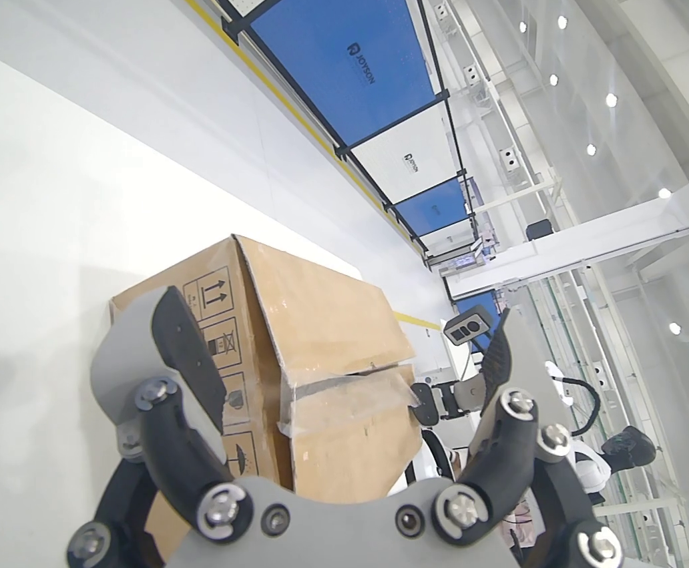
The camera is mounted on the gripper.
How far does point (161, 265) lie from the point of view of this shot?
Roughly 354 millimetres.
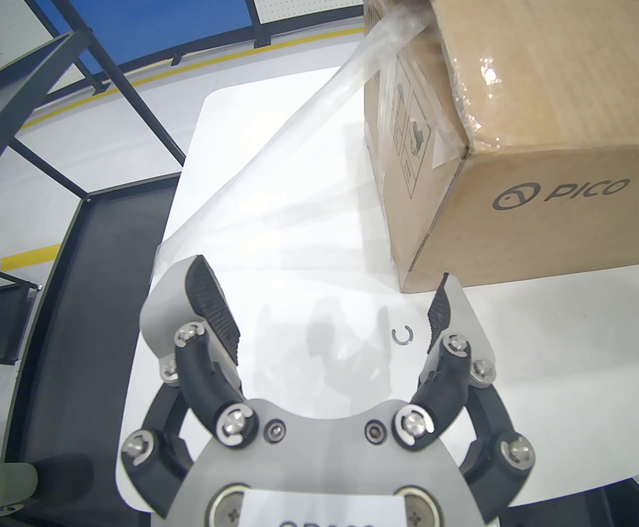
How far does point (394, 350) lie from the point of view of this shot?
Roughly 210 millimetres.
